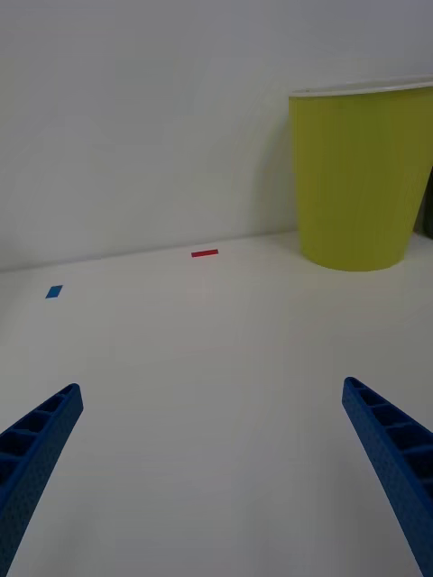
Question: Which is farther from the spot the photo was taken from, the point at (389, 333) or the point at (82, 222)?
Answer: The point at (82, 222) is deeper.

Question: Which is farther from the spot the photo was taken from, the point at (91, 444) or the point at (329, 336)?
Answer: The point at (329, 336) is deeper.

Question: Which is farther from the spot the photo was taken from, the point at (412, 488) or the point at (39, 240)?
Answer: The point at (39, 240) is deeper.

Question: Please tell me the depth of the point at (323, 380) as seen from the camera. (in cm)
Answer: Roughly 33.9 centimeters from the viewpoint.

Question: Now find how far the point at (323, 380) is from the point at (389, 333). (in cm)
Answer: 10.7 centimeters

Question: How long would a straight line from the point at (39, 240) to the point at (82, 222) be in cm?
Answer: It comes to 8.4 centimeters.

